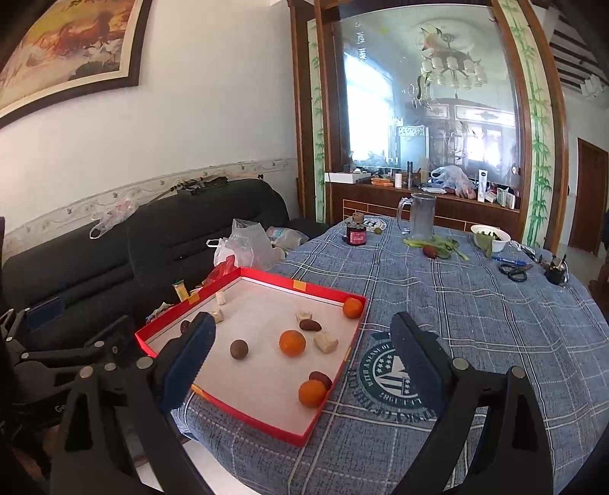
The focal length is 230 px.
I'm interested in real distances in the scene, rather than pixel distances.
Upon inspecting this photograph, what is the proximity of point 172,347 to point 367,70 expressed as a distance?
69.08 inches

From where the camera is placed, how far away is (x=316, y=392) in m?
0.205

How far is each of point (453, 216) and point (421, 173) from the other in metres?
0.357

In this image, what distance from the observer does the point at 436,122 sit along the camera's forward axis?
1.028 metres

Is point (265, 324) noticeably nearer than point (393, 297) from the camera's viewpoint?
Yes

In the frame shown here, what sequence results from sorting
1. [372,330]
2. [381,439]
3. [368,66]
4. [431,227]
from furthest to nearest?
[368,66]
[431,227]
[372,330]
[381,439]

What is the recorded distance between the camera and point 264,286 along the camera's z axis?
44.7 cm

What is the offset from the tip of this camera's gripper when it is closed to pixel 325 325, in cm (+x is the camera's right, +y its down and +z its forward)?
(3.5, 7.7, 21.6)

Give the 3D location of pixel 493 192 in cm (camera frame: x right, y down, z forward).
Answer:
(102.2, -31.3, 90.8)

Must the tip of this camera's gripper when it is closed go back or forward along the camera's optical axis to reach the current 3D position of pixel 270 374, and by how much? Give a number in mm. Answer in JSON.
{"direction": "forward", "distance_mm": 123}

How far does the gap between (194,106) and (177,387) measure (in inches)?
61.15

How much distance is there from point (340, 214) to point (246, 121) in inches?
36.91

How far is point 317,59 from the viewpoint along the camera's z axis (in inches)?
49.31

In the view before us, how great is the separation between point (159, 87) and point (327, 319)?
1.467m

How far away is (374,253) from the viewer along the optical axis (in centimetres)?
59.4

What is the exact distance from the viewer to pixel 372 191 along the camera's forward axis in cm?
127.1

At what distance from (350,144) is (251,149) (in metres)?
0.712

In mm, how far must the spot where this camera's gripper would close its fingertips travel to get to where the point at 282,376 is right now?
166

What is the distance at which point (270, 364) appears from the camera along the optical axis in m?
0.267

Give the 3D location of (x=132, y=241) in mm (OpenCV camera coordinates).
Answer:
(-768, -47, 859)

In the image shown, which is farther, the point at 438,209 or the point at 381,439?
the point at 438,209

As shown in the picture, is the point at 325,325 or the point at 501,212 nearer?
the point at 325,325

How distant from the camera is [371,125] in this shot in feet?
4.487

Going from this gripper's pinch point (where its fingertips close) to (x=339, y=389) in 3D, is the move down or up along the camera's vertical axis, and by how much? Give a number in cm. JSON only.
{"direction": "down", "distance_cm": 12.6}

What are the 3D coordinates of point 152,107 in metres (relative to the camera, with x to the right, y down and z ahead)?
(-0.844, -0.815, 0.934)

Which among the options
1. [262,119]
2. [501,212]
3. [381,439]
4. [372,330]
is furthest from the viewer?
[262,119]

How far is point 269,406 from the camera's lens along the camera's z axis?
20.9 cm
